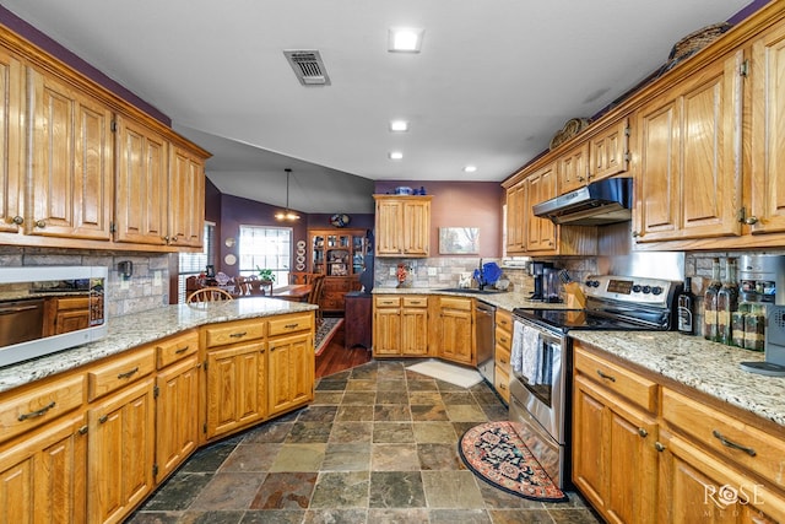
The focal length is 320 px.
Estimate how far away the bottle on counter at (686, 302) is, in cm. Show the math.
Opposite edges: (686, 277), (686, 334)
True size ≈ 31.5 cm
Apparent size = 334 - 277 = 57 px
Depth = focal length × true size / apparent size = 320 × 31.5 / 57 = 176.8 cm
